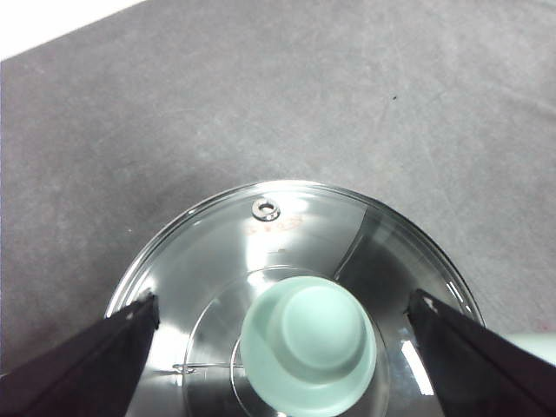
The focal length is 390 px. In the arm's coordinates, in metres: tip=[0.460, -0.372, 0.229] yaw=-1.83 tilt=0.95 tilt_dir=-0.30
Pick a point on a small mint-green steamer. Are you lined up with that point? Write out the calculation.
Small mint-green steamer: at (307, 345)
Spot straight below the gripper: (287, 306)
Offset right in the image ≈ 0.006 m
Offset up in the image ≈ -0.012 m
Image right, in the arm's axes = (cos(yaw), sin(yaw)) = (cos(-1.83), sin(-1.83)) = (-0.256, -0.967)
Image up, in the arm's axes = (-sin(yaw), cos(yaw)) = (0.967, -0.256)
Move = offset right * image right + offset up * image up = 0.006 * (-0.256, -0.967) + (-0.012) * (0.967, -0.256) = (-0.013, -0.003) m
Target = tip + move = (0.460, -0.372) + (-0.013, -0.003) = (0.447, -0.375) m
Distance to move = sqrt((-0.013)^2 + (-0.003)^2) = 0.013 m
Lined up (within 0.02 m)? 0.013 < 0.02, so yes
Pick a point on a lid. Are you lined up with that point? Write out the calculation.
Lid: at (259, 234)
Spot straight below the gripper: (287, 306)
Offset right in the image ≈ -0.011 m
Offset up in the image ≈ 0.052 m
Image right, in the arm's axes = (cos(yaw), sin(yaw)) = (cos(-1.83), sin(-1.83)) = (-0.256, -0.967)
Image up, in the arm's axes = (-sin(yaw), cos(yaw)) = (0.967, -0.256)
Move = offset right * image right + offset up * image up = -0.011 * (-0.256, -0.967) + 0.052 * (0.967, -0.256) = (0.053, -0.003) m
Target = tip + move = (0.460, -0.372) + (0.053, -0.003) = (0.513, -0.375) m
Distance to move = sqrt(0.053^2 + (-0.003)^2) = 0.053 m
Lined up (within 0.02 m)? 0.053 >= 0.02, so no
